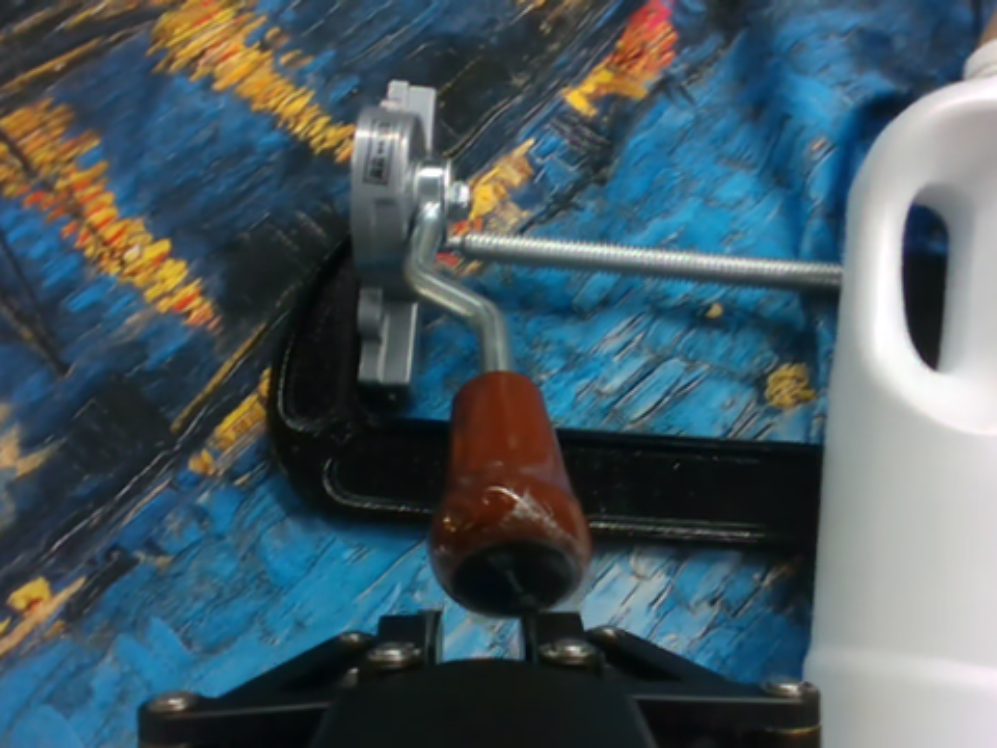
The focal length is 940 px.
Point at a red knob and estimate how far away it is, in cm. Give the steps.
Position in the image: (507, 541)
Opposite edges: (435, 518), (565, 474)
Size in the image = √((565 - 435)² + (518 - 474)²) = 137 px
Actual size ≈ 3.4 cm
Depth = focal length × actual size / size in the image = 940 × 3.4 / 137 = 23.3 cm
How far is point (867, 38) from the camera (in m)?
0.489
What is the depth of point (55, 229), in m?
0.455
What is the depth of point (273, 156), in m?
0.472
